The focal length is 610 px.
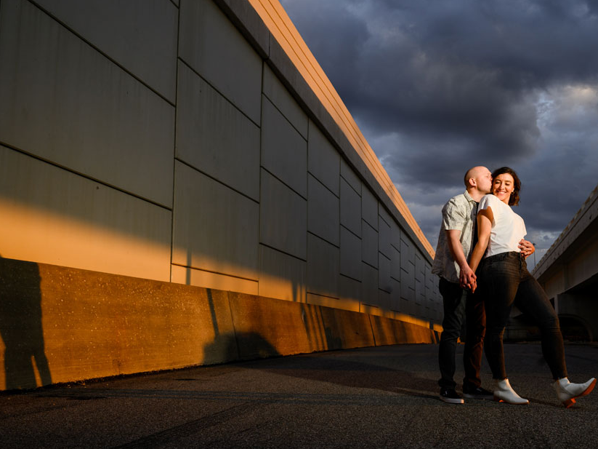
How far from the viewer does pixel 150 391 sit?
4.96 meters

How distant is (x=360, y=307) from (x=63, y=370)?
1662 centimetres

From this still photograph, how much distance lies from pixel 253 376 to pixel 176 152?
3571 mm

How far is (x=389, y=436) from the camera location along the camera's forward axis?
3226mm

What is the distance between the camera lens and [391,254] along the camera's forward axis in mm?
29285

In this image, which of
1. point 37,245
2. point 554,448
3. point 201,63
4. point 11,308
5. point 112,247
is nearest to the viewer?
point 554,448

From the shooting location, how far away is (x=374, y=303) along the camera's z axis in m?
23.8

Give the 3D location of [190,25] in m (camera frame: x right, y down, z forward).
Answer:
(-1.65, -3.03, 9.33)

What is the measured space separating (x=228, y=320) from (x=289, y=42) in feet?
28.4

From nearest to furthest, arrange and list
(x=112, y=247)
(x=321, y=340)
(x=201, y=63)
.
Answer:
(x=112, y=247)
(x=201, y=63)
(x=321, y=340)

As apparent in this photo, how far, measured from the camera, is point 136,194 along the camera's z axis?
7407 millimetres

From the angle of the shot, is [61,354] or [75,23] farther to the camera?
[75,23]

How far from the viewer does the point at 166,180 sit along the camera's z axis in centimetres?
813

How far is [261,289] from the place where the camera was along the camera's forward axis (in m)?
11.4

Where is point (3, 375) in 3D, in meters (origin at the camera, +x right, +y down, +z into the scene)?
(-2.16, 1.10, 4.45)

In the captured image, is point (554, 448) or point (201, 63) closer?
point (554, 448)

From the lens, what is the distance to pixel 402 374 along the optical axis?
6941 millimetres

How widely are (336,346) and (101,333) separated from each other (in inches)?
345

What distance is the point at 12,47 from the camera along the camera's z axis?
18.1ft

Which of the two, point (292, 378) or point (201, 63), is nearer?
point (292, 378)

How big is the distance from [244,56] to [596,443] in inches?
387

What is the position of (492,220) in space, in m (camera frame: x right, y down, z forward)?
(1.46, -0.03, 4.61)

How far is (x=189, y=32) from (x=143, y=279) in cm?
441
